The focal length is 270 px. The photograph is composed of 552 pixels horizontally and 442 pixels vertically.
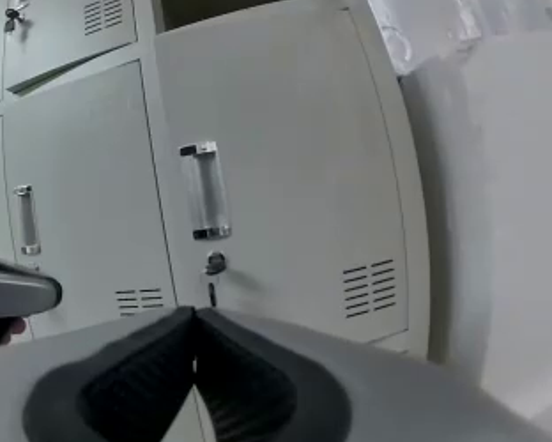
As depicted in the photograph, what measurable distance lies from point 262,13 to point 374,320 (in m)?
0.405

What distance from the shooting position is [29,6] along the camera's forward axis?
242 millimetres

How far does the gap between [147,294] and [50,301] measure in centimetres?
18.2

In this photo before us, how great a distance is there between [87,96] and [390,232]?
0.441m

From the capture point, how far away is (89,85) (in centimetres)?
28.4

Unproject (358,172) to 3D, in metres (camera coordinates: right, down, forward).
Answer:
(0.096, -0.054, 0.316)

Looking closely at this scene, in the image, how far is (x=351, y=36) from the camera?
0.299m

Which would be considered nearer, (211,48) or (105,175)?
(211,48)

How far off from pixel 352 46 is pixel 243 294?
12.79 inches

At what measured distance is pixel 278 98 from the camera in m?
0.291

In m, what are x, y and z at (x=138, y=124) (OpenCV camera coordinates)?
(-0.175, -0.126, 0.302)

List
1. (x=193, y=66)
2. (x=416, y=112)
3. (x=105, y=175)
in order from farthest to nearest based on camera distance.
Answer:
(x=416, y=112) > (x=105, y=175) > (x=193, y=66)

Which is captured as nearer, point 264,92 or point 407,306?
point 264,92

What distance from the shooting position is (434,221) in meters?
0.350

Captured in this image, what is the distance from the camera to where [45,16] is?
0.830 feet

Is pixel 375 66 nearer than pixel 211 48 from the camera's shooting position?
No

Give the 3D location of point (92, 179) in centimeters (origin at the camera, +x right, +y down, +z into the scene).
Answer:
(-24.5, -5.2, 30.2)

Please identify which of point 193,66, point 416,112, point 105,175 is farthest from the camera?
point 416,112

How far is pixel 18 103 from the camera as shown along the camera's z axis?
10.50 inches

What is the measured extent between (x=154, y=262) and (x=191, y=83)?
23.3cm

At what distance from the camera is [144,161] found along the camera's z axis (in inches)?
12.17

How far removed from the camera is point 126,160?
0.305 m

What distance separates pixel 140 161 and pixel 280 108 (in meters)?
0.189
